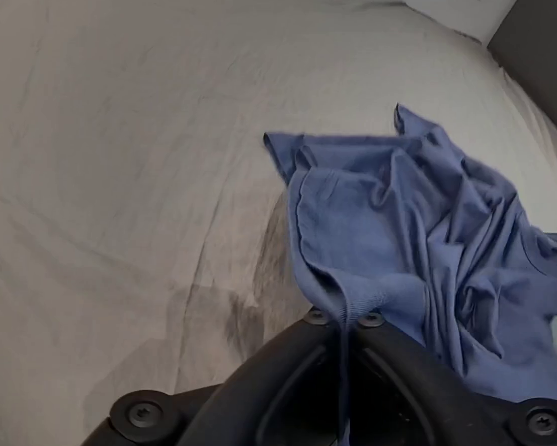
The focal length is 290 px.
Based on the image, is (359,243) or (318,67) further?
(318,67)

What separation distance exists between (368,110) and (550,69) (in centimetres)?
98.9

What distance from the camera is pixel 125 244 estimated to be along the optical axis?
0.206 meters

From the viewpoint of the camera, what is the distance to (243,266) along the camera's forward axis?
0.220 m

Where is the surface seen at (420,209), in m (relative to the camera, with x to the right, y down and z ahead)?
(0.138, -0.011, 0.255)

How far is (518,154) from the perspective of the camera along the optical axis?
0.427m

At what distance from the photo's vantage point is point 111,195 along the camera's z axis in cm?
22.3

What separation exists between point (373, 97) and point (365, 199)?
0.226 meters

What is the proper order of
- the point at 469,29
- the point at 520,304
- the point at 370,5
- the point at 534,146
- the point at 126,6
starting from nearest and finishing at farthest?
the point at 520,304
the point at 126,6
the point at 534,146
the point at 370,5
the point at 469,29

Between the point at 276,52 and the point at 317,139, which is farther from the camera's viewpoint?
the point at 276,52

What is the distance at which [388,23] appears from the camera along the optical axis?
652 mm

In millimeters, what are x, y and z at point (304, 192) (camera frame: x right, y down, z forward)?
(22, -26, 241)

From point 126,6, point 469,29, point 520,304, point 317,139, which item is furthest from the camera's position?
point 469,29

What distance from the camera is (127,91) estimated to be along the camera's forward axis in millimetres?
284

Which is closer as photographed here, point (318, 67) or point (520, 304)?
point (520, 304)

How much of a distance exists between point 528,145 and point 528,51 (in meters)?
0.728

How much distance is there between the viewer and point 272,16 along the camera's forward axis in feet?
1.544

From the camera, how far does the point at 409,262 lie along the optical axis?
218 millimetres

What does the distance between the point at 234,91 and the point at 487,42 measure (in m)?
1.469

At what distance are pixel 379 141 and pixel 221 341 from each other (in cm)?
25.6

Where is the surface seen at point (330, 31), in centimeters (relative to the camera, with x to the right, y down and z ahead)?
(9.1, -38.9, 49.1)

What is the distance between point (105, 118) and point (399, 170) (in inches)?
12.39

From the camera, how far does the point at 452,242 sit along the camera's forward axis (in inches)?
9.04
